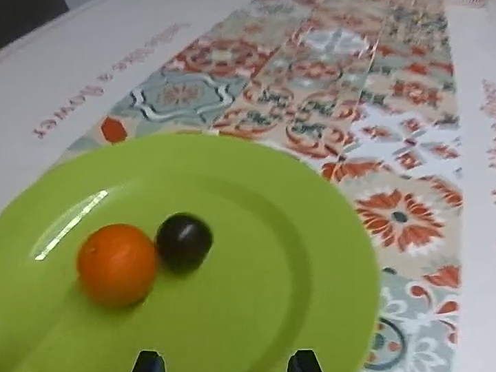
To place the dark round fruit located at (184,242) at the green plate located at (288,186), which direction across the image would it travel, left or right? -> right
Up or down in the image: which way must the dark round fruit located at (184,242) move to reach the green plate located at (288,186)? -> up
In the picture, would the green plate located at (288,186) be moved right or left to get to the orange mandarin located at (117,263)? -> left
